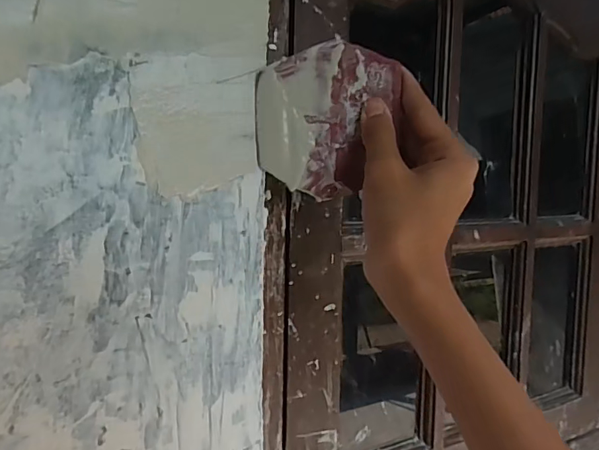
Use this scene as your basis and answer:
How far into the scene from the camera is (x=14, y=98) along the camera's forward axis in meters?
0.242

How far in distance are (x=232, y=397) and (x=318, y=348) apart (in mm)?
97

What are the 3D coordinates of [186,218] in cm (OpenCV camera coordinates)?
(-7.2, -0.4, 29.6)

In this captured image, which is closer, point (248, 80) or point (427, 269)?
point (427, 269)

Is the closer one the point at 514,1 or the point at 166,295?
the point at 166,295

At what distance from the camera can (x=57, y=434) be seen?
0.883 ft

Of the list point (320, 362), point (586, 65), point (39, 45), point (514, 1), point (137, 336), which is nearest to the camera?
point (39, 45)

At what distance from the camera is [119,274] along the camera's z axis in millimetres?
279

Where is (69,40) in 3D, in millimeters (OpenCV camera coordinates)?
(-125, -100, 254)

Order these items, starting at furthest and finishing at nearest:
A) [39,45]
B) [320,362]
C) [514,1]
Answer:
[514,1]
[320,362]
[39,45]

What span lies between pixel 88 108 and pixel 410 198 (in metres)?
0.188

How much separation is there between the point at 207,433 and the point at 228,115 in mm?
213

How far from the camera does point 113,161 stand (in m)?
0.271

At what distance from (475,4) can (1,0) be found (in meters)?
0.431

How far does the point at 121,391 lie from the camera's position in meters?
0.285

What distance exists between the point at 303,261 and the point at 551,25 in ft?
1.323

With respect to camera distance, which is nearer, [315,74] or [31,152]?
[31,152]

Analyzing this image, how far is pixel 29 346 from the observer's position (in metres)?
0.257

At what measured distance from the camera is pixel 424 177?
0.268 metres

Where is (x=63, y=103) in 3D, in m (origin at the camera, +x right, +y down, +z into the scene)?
(-0.129, -0.066, 0.255)

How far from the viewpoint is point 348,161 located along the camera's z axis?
0.313 m

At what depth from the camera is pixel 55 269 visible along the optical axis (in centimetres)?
26.1

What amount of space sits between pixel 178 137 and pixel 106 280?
3.79 inches
